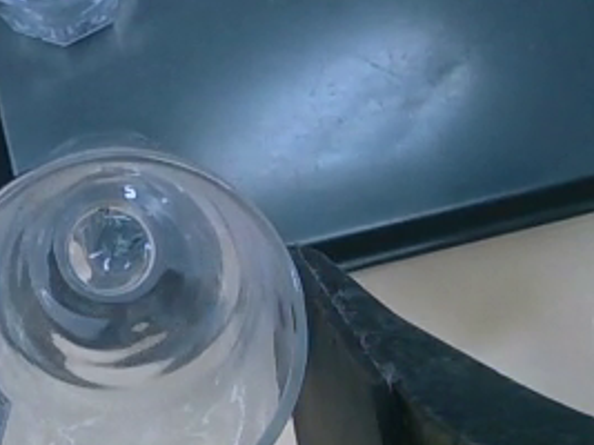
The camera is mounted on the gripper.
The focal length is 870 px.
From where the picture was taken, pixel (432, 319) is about 43.3 cm away.
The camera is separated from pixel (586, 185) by 44.4 cm.
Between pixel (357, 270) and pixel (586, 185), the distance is 12.3 cm.
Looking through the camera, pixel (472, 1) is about 44.6 cm away.
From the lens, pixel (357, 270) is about 40.9 cm away.
